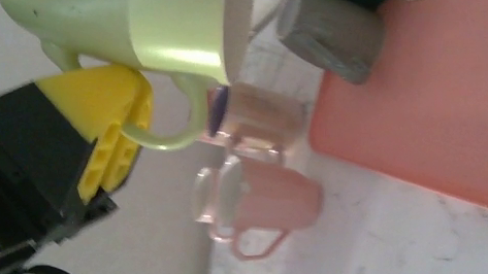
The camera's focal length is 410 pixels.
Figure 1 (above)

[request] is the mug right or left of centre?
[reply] Right.
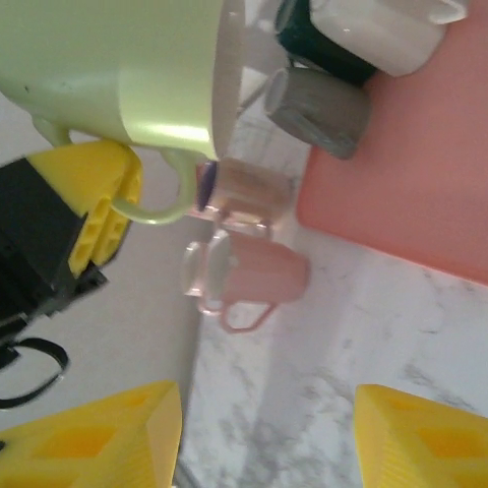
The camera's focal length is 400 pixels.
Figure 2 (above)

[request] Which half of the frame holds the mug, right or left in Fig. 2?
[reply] Right.
